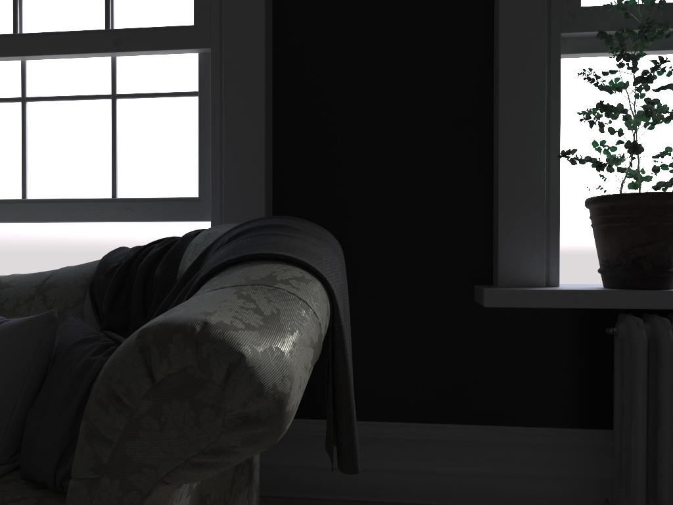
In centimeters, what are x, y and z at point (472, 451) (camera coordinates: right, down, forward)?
(57, 78, 242)

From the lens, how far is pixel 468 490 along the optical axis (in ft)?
7.87

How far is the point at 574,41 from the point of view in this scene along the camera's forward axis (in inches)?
91.1

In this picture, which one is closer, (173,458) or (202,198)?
(173,458)

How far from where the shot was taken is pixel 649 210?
80.0 inches

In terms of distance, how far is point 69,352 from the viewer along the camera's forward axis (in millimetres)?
1590

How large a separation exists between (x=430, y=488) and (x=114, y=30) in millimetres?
2350

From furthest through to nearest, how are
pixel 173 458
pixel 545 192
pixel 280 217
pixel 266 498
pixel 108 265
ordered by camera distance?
pixel 266 498 > pixel 545 192 > pixel 108 265 > pixel 280 217 > pixel 173 458

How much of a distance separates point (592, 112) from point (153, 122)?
184 cm

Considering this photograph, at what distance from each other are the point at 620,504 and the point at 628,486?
0.23 ft

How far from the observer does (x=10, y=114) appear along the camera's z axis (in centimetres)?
263

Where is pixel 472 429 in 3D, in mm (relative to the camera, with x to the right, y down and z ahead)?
(569, 690, 2431)

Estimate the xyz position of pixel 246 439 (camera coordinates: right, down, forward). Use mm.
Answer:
(-127, 248, 824)

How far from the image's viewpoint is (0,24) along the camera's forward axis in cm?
258

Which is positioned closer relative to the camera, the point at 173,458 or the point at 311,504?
the point at 173,458

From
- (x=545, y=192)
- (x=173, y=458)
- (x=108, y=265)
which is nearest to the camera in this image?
(x=173, y=458)

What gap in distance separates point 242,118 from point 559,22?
1306mm

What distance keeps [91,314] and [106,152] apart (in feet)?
3.31

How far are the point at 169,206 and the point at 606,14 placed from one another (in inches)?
75.6

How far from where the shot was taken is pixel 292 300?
1.01m

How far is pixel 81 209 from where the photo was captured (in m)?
2.57

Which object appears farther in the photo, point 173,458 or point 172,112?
point 172,112

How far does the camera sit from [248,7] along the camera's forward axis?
239 centimetres
